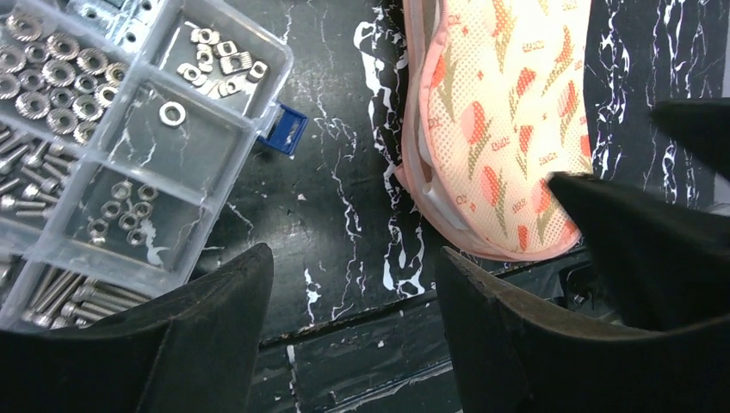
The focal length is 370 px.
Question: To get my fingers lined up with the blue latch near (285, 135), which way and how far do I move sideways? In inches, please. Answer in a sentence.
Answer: The lateral offset of the blue latch near (285, 135) from the gripper fingertips is 1.6 inches left.

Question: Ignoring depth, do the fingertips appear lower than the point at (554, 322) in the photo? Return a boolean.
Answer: False.

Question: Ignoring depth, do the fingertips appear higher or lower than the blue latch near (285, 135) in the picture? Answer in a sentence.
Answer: In the picture, the fingertips appear lower than the blue latch near (285, 135).

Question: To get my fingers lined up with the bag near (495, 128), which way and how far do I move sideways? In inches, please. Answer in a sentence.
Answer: The lateral offset of the bag near (495, 128) from the gripper fingertips is 4.0 inches right.

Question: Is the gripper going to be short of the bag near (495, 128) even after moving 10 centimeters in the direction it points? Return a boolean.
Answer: true

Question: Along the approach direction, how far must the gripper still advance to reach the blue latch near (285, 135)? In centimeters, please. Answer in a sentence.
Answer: In the pointing direction, the distance still to close between the jaws and the blue latch near (285, 135) is 9.6 centimeters.

